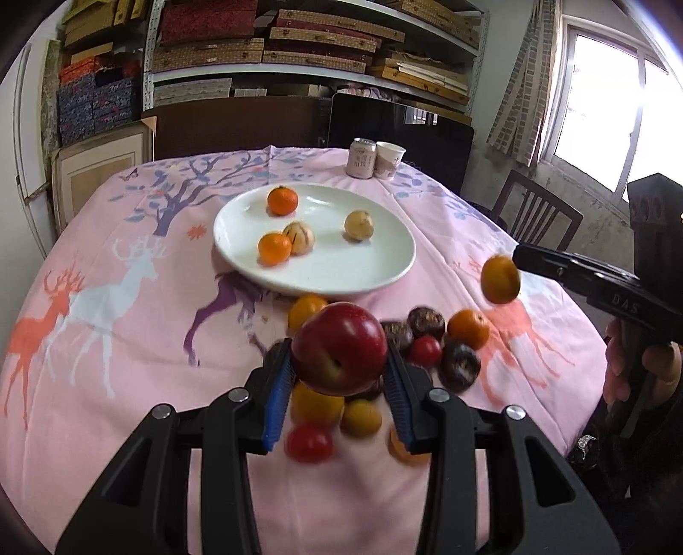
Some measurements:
gripper opening for the red apple at column 340, row 347 - 38 mm.
depth of the red apple at column 340, row 347 - 96 mm.
measured distance the white plate at column 340, row 268 to the red apple at column 340, row 347 - 216 mm.
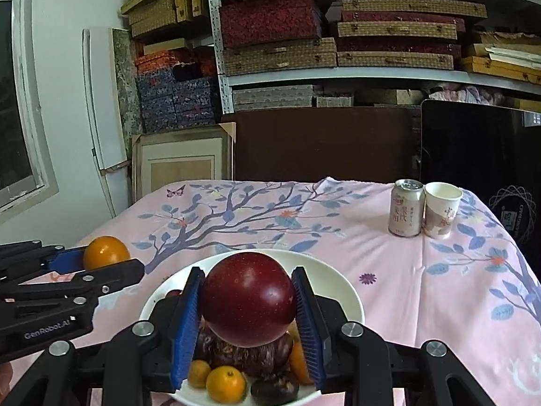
gripper opening for the dark red apple at column 245, row 298 - 36 mm.
depth of the drink can at column 406, row 201 - 435 mm.
measured distance the dark red apple at column 245, row 298 to the orange at column 224, row 382 - 173 mm.
